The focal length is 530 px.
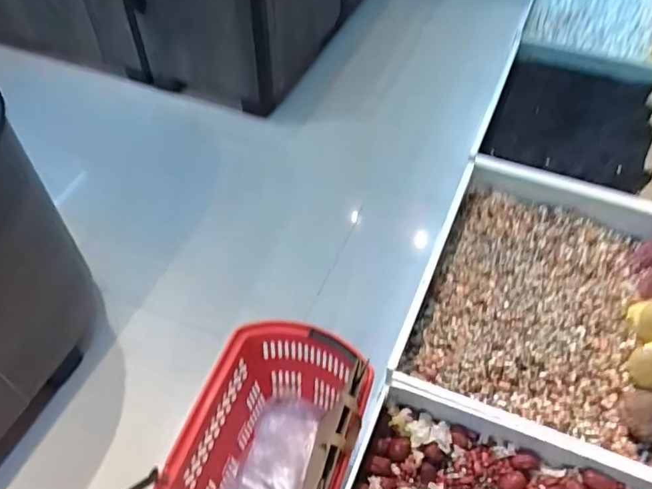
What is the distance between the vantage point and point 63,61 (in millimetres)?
2312

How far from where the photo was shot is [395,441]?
60.3cm

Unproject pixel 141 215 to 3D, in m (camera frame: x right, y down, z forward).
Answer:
(-0.746, -0.117, 2.162)

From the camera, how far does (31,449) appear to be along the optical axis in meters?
1.366

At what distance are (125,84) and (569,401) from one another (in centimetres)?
217.3

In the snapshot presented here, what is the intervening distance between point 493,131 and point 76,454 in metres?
1.294

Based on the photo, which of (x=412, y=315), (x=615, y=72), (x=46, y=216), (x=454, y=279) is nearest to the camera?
(x=412, y=315)

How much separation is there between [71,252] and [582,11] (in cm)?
134.9

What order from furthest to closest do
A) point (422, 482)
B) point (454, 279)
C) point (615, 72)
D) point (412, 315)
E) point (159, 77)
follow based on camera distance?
point (159, 77)
point (615, 72)
point (454, 279)
point (412, 315)
point (422, 482)

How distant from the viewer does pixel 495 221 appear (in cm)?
83.1

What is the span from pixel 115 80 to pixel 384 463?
2.185 metres

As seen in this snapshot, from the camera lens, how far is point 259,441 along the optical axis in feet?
4.148

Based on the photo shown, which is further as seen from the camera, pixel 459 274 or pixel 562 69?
pixel 562 69

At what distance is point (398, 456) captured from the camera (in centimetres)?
59.4

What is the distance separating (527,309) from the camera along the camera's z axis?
0.712 meters

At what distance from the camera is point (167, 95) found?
214.9 cm

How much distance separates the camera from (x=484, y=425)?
1.942ft

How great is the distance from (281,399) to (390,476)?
76.3 centimetres

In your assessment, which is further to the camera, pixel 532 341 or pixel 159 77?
pixel 159 77

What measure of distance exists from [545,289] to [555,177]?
18.9cm

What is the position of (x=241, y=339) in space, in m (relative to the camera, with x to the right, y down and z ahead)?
(-0.178, 0.201, 1.118)

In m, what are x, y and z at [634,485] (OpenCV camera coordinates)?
(0.322, 0.251, 0.549)

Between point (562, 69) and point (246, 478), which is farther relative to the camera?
point (246, 478)
